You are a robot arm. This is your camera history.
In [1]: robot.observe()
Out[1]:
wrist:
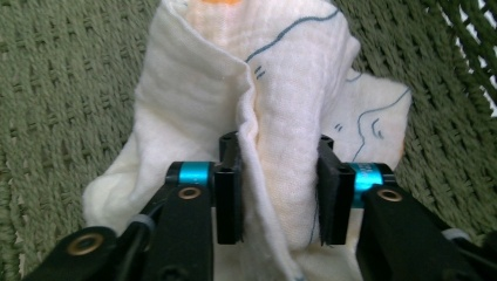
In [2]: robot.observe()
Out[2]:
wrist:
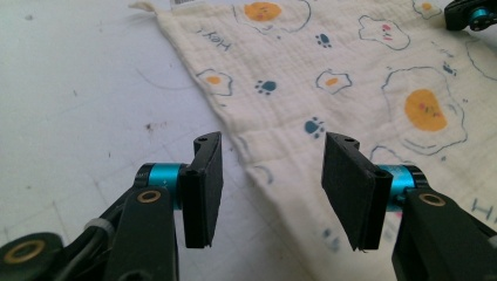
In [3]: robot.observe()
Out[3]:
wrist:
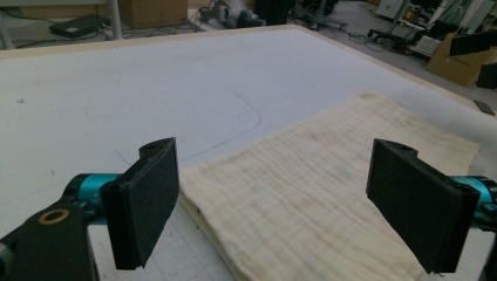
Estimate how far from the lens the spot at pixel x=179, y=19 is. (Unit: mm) approx. 2321 millimeters
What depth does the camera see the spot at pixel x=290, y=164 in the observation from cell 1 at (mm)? approx. 90 millimeters
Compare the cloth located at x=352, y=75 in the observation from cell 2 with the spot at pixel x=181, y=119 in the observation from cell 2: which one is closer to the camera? the spot at pixel x=181, y=119 in the observation from cell 2
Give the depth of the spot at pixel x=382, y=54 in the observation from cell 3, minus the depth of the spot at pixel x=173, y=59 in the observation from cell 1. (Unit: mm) 2663 millimeters
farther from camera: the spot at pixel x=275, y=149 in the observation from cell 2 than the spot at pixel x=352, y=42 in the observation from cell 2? no
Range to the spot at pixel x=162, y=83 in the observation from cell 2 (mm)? approx. 180 millimeters
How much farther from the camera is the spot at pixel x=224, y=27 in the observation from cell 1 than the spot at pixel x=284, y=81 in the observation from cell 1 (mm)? approx. 22 millimeters
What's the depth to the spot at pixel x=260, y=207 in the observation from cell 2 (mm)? approx. 136 millimeters
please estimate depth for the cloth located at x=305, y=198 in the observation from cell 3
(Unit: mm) approx. 198 millimeters
